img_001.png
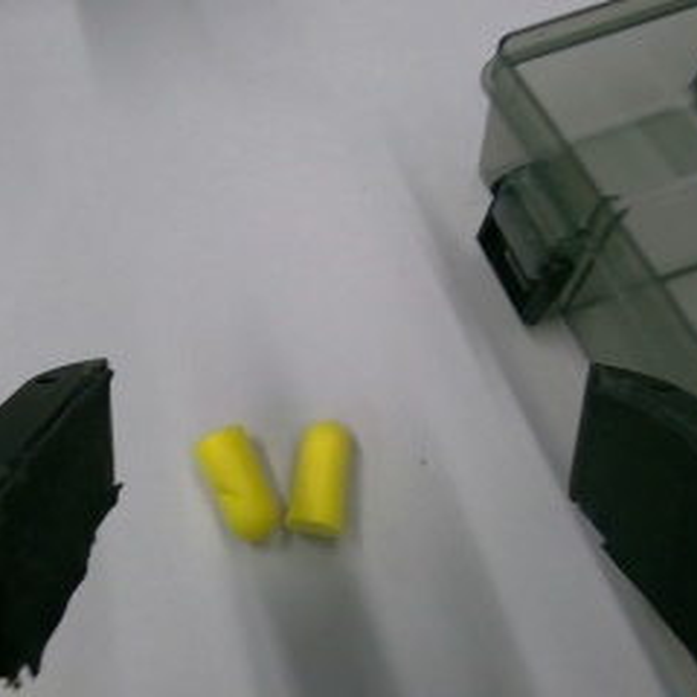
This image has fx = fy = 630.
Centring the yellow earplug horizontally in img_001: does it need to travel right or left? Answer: right
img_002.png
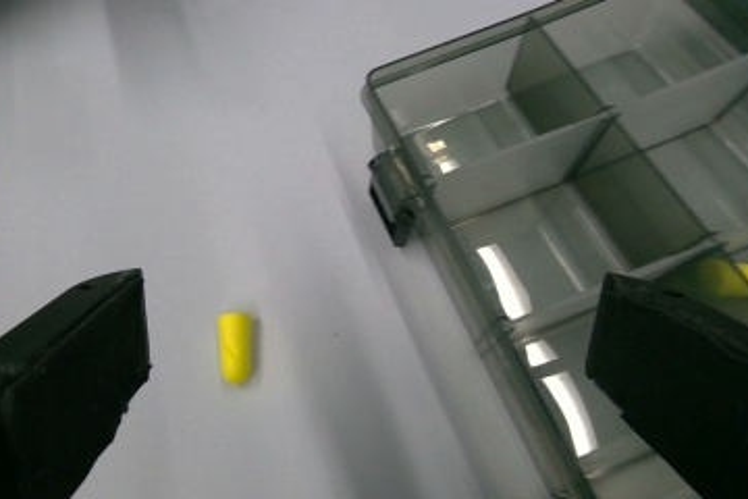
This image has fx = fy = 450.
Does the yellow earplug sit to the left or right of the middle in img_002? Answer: left
